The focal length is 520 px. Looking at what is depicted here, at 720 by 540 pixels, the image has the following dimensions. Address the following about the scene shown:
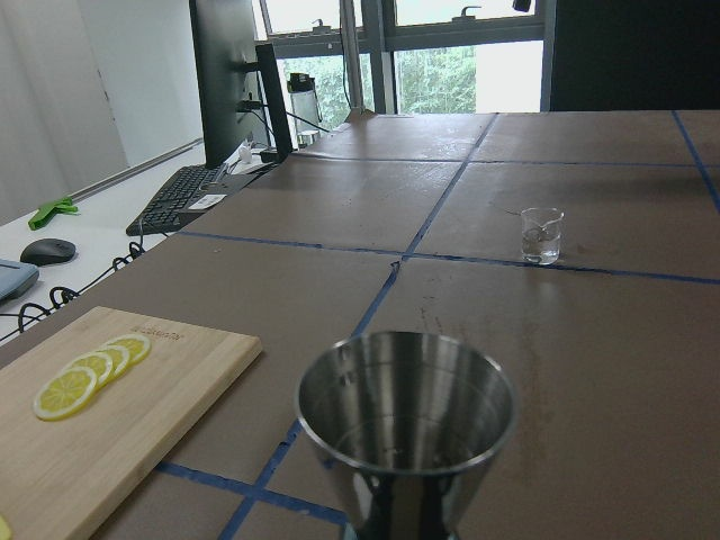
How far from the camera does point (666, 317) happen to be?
1.747ft

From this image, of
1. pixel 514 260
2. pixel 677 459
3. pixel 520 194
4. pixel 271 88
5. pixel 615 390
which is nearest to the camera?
pixel 677 459

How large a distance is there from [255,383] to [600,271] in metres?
0.418

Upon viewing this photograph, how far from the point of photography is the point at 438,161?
104.9cm

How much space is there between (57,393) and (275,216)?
46.5 centimetres

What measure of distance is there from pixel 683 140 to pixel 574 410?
81.9 centimetres

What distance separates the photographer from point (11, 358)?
57.2 centimetres

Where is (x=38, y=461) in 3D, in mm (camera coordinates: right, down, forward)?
(-260, 153, 421)

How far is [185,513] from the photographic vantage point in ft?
1.271

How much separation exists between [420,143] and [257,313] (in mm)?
699

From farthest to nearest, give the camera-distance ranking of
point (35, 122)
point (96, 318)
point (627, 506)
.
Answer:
point (35, 122), point (96, 318), point (627, 506)

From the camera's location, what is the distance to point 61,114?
2308 millimetres

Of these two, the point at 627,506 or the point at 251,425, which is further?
the point at 251,425

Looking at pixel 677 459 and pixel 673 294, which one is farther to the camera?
pixel 673 294

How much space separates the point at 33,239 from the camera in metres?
1.170

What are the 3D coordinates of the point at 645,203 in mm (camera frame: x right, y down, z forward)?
(424, -104, 779)

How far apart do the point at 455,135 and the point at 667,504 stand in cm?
97.0

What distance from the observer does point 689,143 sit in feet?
3.244

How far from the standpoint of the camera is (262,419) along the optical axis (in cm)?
46.5

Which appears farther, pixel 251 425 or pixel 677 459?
pixel 251 425

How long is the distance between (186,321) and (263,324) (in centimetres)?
9.8

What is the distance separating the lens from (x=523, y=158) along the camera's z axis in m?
1.016

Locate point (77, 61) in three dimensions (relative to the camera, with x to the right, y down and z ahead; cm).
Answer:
(-118.0, -88.3, 217.0)
